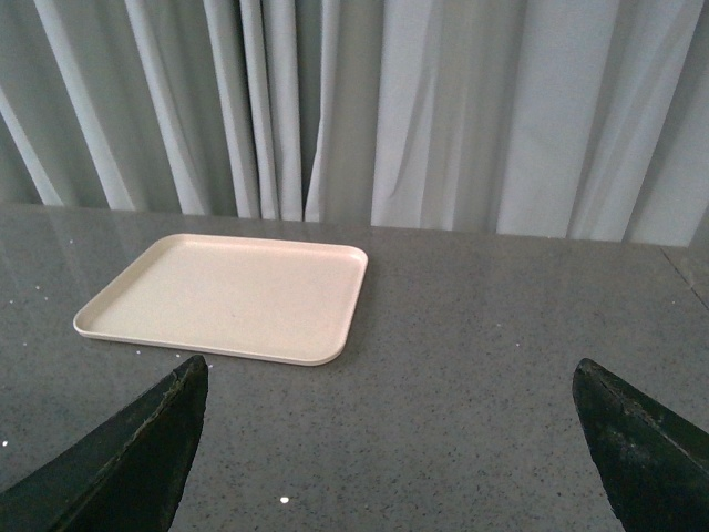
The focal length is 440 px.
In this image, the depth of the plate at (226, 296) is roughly 544 mm.
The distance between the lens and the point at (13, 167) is 783 mm.
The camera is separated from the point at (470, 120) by 591 mm.
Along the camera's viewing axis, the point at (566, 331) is 483 mm out.
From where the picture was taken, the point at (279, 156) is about 655 mm away.
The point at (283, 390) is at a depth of 412 mm.
